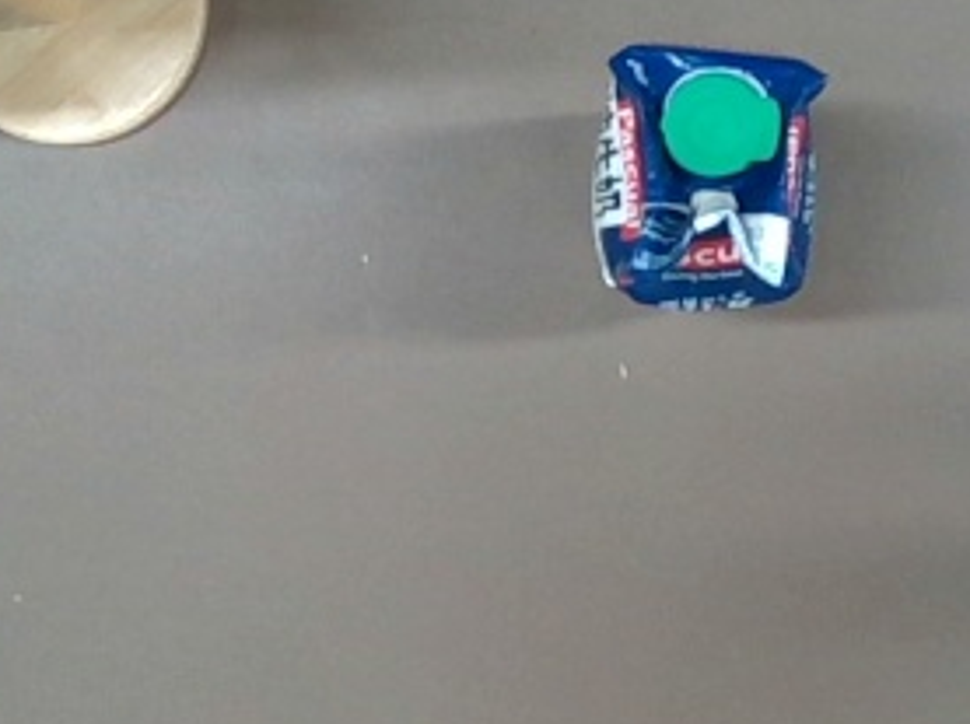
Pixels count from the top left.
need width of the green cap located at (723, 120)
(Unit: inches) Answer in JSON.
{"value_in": 1.4}

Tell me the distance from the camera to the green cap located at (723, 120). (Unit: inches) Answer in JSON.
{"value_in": 16.2}

